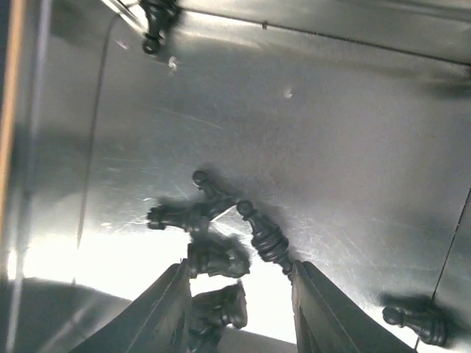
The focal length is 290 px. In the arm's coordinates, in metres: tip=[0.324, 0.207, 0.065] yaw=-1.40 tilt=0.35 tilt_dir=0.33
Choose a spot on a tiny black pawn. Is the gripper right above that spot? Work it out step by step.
Tiny black pawn: at (219, 201)
Where the gripper would land: (246, 233)
Error right in the image: about -0.012 m
Error up in the image: about 0.018 m
Image right, in the arm's axes = (cos(yaw), sin(yaw)) = (cos(-1.40), sin(-1.40)) = (0.170, -0.985)
Image up, in the arm's axes = (-sin(yaw), cos(yaw)) = (0.985, 0.170)
Move = error right * image right + error up * image up = -0.012 * (0.170, -0.985) + 0.018 * (0.985, 0.170) = (0.016, 0.015) m
Target = tip + move = (0.324, 0.207) + (0.016, 0.015) = (0.340, 0.222) m
Distance to move = sqrt(0.016^2 + 0.015^2) = 0.022 m
Lined up (within 0.02 m)? 0.022 >= 0.02, so no
